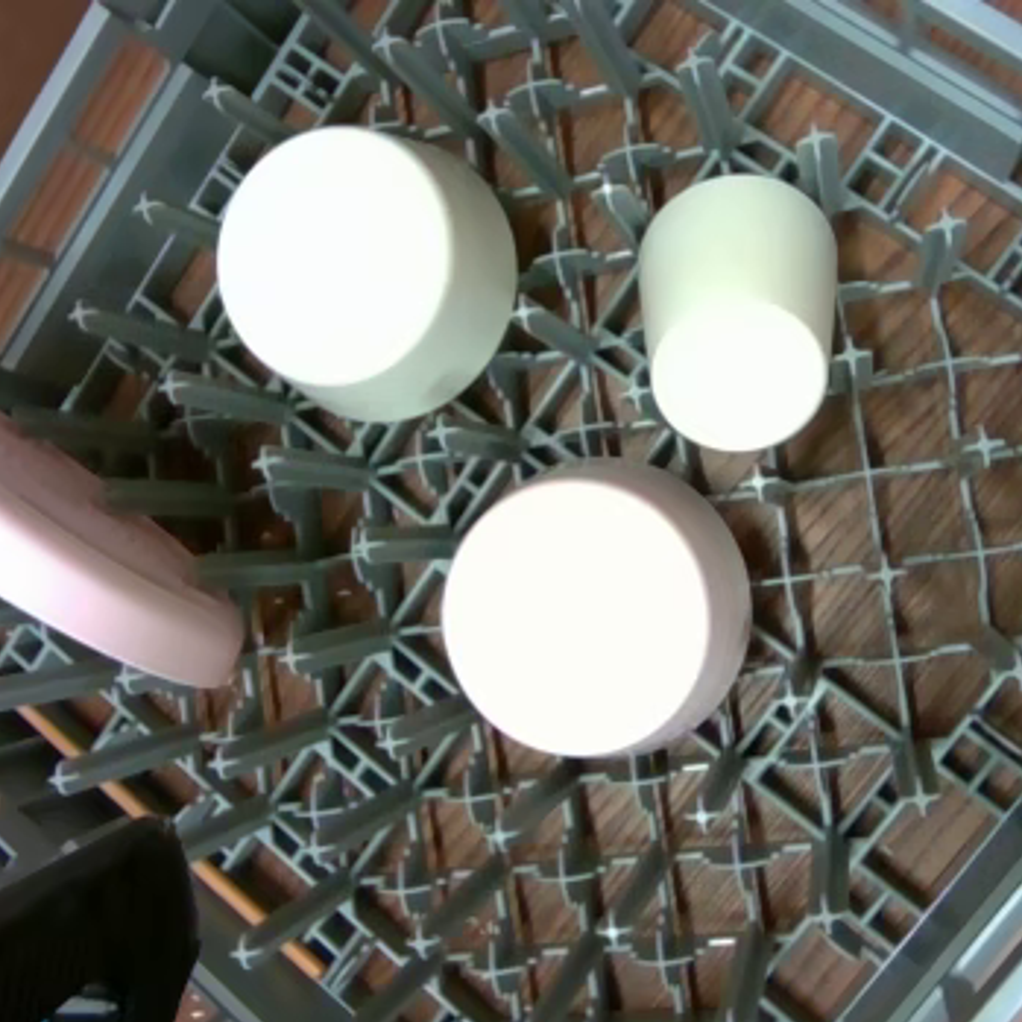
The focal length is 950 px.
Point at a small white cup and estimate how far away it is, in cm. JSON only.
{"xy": [367, 267], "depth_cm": 35.5}
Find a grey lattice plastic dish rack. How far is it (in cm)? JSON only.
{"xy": [587, 923], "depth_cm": 41.1}
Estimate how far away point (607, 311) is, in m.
0.415
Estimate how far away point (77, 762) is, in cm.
40.6
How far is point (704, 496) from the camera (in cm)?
40.4
